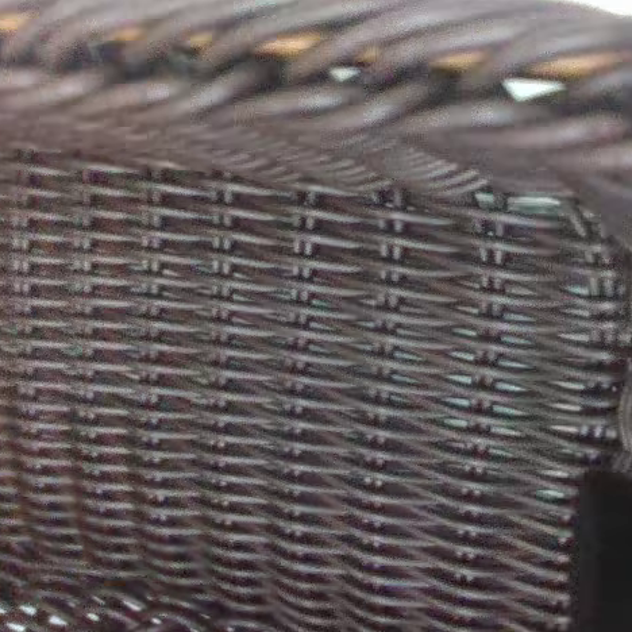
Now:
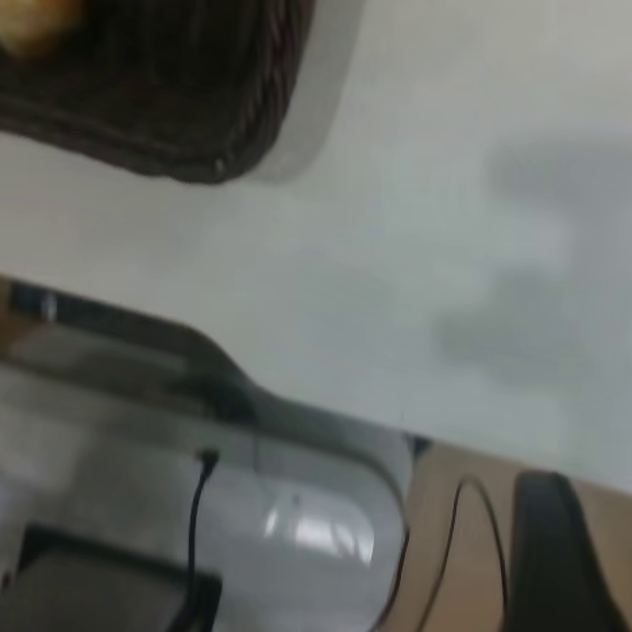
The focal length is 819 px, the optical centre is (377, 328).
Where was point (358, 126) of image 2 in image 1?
out of view
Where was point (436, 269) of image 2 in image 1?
out of view
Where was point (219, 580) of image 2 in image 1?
out of view
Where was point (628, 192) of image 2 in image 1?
out of view
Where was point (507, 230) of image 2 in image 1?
out of view
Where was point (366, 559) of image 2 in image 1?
out of view
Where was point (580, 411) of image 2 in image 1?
out of view
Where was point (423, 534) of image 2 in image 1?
out of view
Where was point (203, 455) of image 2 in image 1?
out of view
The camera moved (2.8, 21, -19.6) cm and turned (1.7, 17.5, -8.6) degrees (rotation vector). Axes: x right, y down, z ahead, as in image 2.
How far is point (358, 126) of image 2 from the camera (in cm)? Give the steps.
In image 1: out of view, so can't triangulate
Estimated depth ≈ 41.1 cm
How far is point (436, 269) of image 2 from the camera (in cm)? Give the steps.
In image 1: out of view, so can't triangulate
Estimated depth ≈ 42.2 cm
